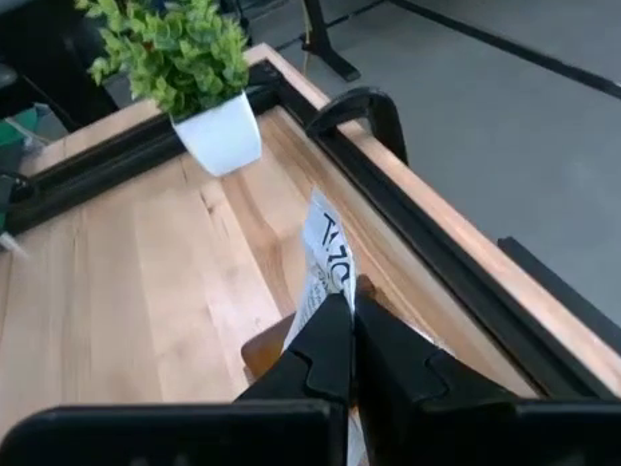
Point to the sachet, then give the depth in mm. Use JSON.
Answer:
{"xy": [327, 263], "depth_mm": 117}

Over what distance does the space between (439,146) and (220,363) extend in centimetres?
156.4

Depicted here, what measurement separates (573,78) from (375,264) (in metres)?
1.875

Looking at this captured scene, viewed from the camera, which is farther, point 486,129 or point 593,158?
point 486,129

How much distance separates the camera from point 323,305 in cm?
9.7

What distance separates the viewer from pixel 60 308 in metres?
0.351

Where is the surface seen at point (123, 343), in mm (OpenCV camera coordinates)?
(-133, 79, 305)

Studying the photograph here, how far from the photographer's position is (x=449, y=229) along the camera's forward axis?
0.279 m

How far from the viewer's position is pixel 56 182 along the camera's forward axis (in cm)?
46.9

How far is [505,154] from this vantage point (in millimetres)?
1536

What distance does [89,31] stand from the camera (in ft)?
2.310

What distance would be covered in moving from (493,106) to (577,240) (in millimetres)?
769

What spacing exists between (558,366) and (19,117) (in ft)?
2.732

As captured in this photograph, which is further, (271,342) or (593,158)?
(593,158)

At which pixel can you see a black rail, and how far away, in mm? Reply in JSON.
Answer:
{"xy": [439, 249], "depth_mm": 271}

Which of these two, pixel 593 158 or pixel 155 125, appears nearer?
pixel 155 125

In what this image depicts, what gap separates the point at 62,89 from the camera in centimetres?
71.4

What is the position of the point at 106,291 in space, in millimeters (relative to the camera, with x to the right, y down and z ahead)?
(-165, 47, 349)

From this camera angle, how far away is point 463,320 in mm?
245
